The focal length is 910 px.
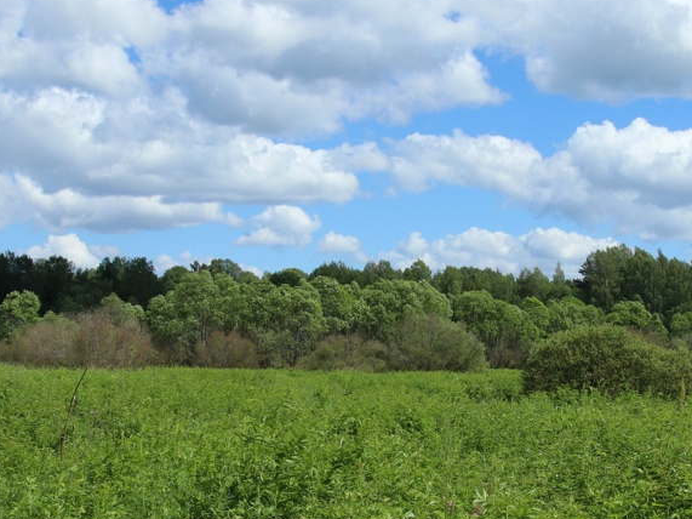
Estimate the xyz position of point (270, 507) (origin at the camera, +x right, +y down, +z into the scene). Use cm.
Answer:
(-67, 224, 814)

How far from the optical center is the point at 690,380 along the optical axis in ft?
69.1

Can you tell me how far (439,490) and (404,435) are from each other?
21.6 ft

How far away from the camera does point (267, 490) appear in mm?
8719

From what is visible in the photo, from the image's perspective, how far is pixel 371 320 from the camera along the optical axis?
55210 millimetres

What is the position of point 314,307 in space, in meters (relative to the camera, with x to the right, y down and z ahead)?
(-1.77, 2.90, 53.73)

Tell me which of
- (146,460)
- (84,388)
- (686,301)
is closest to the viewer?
(146,460)

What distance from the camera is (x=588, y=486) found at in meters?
7.72

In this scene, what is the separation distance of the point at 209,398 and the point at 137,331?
3151cm

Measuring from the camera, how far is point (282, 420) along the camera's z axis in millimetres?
12939

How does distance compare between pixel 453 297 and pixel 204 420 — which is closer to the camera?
pixel 204 420

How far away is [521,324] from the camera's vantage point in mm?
58512

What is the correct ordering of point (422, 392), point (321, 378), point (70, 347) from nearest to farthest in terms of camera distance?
point (422, 392), point (321, 378), point (70, 347)

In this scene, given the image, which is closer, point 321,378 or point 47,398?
point 47,398

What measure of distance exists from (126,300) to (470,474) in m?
74.0

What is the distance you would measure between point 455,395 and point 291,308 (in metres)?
31.5

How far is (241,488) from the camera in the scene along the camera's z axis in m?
8.84

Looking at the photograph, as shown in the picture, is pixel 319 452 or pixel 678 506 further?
pixel 319 452

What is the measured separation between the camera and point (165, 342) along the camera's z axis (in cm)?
5278

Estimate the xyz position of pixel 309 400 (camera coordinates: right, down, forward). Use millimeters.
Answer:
(-780, 3136, 20020)

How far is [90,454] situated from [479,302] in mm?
52618

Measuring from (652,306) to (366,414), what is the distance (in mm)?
59770

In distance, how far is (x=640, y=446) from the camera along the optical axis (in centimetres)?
984
